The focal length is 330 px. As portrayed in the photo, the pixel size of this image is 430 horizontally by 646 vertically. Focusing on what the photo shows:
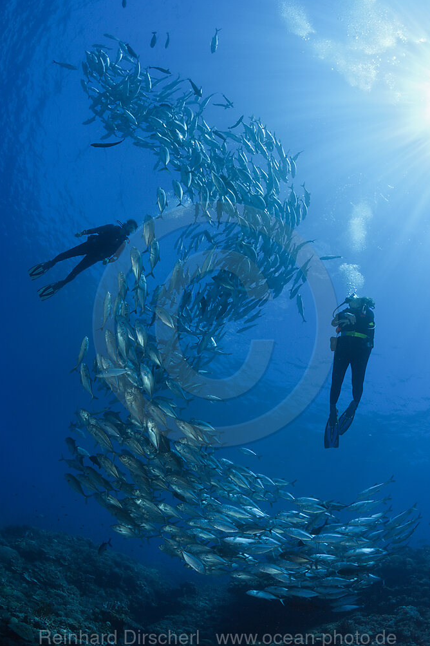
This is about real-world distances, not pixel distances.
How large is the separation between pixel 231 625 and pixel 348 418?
550 cm

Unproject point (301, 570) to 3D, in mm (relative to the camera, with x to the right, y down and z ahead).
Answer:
(1663, 4739, 6505)

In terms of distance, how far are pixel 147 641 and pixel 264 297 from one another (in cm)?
822

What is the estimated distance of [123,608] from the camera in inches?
327

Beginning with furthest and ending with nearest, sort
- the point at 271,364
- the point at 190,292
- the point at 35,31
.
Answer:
the point at 271,364
the point at 35,31
the point at 190,292

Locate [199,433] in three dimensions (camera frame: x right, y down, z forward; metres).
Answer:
(-0.27, 1.91, 5.88)

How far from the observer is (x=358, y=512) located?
22.2ft

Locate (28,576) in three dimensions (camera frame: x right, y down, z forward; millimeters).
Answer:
(-4615, 6227, 8431)

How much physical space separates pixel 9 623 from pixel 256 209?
30.0 ft

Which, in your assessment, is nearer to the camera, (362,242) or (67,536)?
(67,536)

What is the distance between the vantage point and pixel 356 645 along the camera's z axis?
559 centimetres

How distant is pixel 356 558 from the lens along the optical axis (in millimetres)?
7061

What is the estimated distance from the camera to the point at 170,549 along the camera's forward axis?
639cm

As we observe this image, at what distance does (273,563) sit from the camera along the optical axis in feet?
20.7

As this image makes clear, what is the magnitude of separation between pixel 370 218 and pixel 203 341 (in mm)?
13472

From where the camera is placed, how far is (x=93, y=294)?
87.7 feet

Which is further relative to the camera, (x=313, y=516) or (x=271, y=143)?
(x=271, y=143)

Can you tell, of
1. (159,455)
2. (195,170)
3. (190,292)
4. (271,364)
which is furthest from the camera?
(271,364)

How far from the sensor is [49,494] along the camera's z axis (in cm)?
4829

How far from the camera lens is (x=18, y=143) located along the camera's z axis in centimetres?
1855

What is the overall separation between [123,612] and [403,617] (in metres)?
6.17

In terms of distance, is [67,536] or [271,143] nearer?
[271,143]

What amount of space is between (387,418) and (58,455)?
132ft
